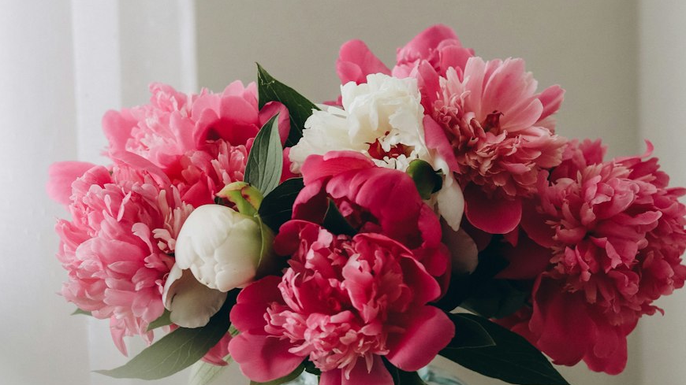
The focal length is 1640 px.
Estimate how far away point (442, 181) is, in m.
0.88
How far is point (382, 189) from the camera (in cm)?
84.0
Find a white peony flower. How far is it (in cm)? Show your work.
Location: (381, 134)
Endpoints: (323, 105), (463, 195)
Size in the image = sqrt((463 - 323)**2 + (195 - 105)**2) = 166 px
True size ~ 8.9 cm
Depth = focal length * true size / size in the image = 1640 * 8.9 / 166 = 87.9 cm
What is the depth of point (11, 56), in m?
1.19
